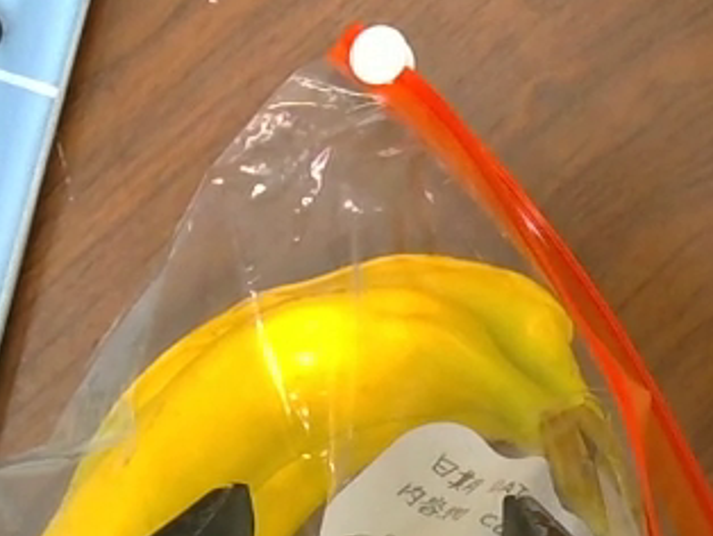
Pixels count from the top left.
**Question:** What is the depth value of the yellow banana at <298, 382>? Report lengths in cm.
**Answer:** 20.7cm

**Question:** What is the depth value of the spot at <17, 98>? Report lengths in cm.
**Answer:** 26.1cm

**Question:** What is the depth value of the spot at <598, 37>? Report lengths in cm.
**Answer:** 27.3cm

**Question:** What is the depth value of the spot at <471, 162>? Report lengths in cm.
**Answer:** 26.6cm

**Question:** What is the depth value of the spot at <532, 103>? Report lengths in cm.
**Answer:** 27.3cm

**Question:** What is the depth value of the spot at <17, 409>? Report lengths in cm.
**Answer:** 27.5cm

